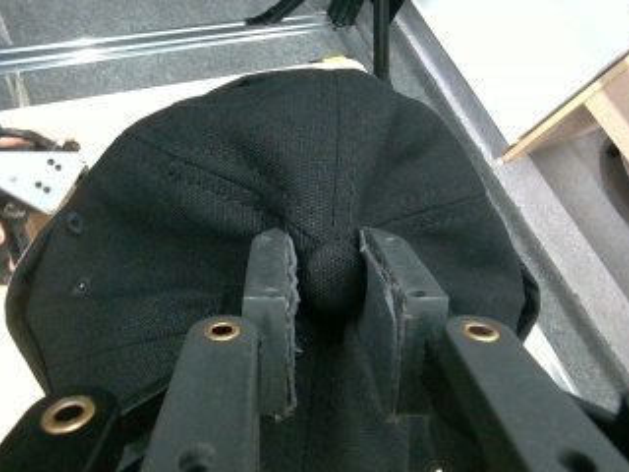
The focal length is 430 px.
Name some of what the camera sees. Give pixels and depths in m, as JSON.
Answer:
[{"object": "black cap", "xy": [285, 187], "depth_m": 0.116}]

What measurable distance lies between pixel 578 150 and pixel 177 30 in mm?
1556

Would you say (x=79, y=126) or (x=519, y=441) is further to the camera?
(x=79, y=126)

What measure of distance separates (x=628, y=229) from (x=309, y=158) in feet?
6.219

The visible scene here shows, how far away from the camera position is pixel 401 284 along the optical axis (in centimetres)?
8.0

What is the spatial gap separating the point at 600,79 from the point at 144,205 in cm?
144.1

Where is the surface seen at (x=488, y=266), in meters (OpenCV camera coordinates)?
(0.058, 0.010, 0.146)

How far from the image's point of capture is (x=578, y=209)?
1.588 m

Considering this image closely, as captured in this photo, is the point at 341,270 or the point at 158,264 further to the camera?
the point at 158,264

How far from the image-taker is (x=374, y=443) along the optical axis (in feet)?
0.342

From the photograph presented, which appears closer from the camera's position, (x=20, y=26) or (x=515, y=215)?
(x=20, y=26)

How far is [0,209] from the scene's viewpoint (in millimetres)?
330

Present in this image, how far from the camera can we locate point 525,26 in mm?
1320

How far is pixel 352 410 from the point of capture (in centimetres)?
10.6

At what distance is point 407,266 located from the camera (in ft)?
0.287

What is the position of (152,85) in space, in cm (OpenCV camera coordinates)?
(-49.7, -46.1, 127.7)

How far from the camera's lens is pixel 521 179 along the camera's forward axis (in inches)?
61.37

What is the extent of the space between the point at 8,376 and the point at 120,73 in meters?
1.143
